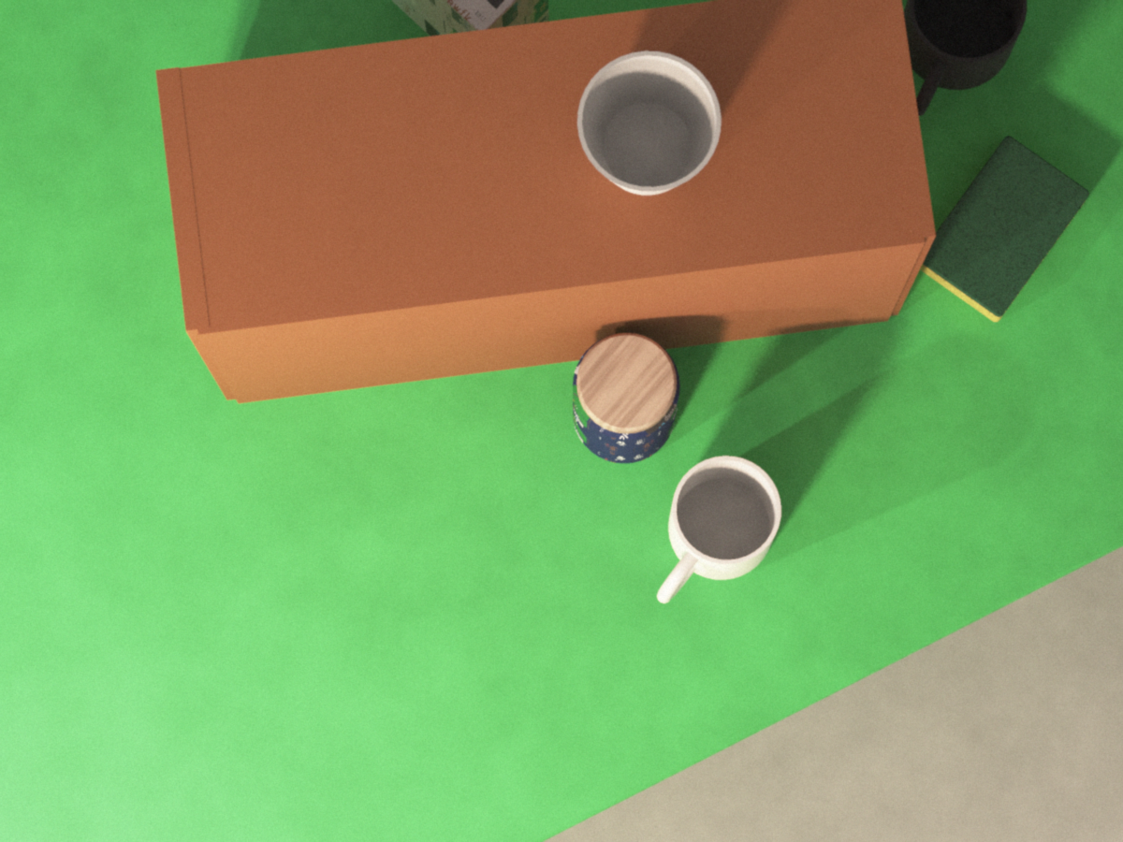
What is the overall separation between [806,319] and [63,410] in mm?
543

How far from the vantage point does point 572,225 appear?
8.260ft

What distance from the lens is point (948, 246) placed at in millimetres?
2792

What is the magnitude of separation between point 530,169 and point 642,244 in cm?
8.9

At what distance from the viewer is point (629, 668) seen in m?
2.776

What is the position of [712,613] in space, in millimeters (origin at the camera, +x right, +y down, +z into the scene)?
(109, 139, 2782)

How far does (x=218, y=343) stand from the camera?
2551 mm

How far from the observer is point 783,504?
279.3 centimetres

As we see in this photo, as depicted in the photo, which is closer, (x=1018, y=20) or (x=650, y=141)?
(x=650, y=141)

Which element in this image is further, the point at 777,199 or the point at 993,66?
the point at 993,66

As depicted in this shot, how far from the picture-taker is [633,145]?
8.271 ft

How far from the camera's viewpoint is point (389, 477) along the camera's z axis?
2.797 m

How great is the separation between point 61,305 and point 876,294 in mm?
598

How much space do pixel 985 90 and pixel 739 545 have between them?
384 millimetres

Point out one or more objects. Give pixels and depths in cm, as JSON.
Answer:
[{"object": "jar", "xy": [625, 398], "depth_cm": 265.1}, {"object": "mug", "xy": [960, 41], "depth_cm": 283.8}]

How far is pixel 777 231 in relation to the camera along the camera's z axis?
99.07 inches

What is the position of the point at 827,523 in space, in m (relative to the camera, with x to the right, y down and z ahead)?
(0.192, 0.074, 2.791)

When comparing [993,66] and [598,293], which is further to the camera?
[993,66]
